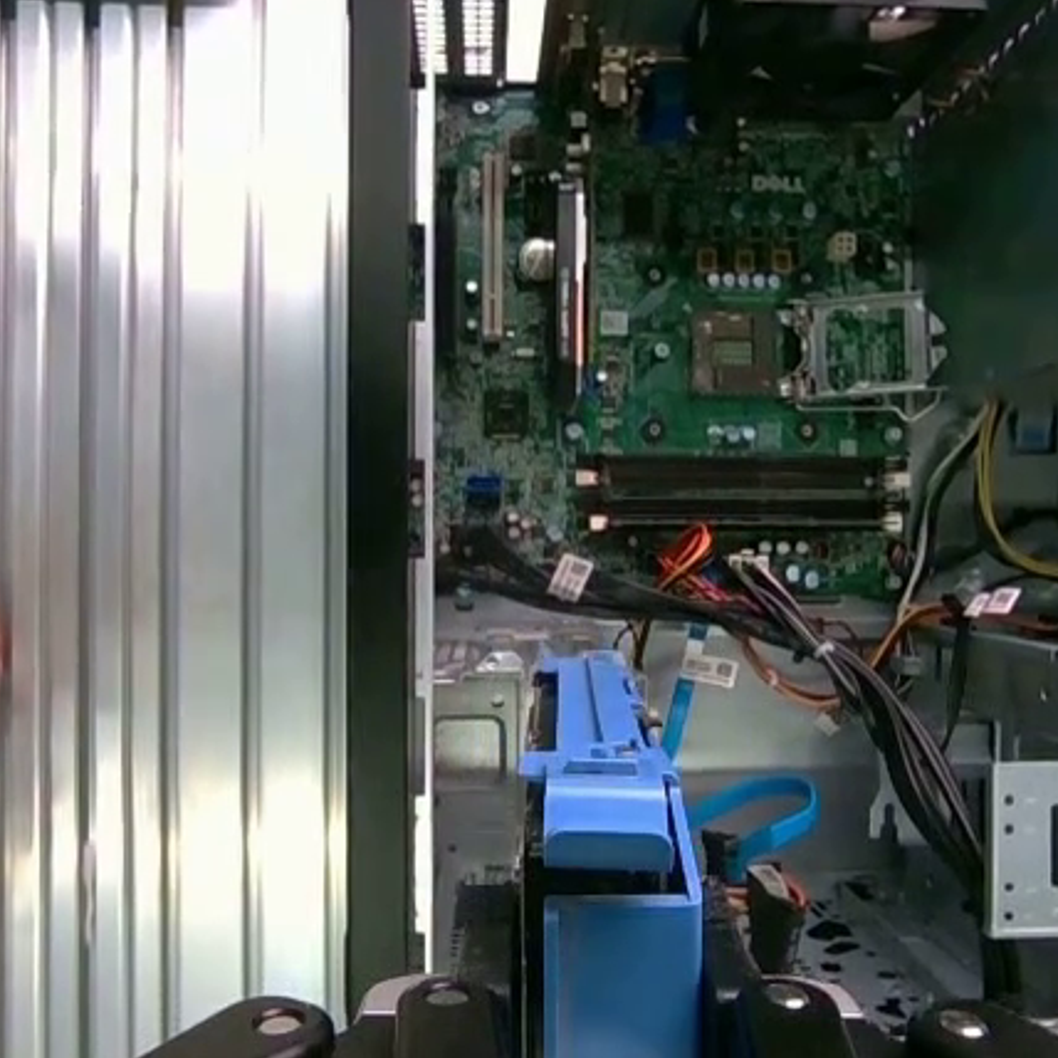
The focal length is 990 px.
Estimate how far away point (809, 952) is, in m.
0.422
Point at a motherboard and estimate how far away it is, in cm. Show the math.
Position in the image: (683, 320)
Opposite edges: (652, 551), (695, 138)
Apparent span = sqrt((695 - 652)^2 + (551 - 138)^2) = 415 px
Real span ≈ 20.1 cm
Distance from the camera = focal length * real span / apparent span = 990 * 20.1 / 415 = 47.9 cm
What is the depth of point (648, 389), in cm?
47.2
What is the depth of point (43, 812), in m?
0.475
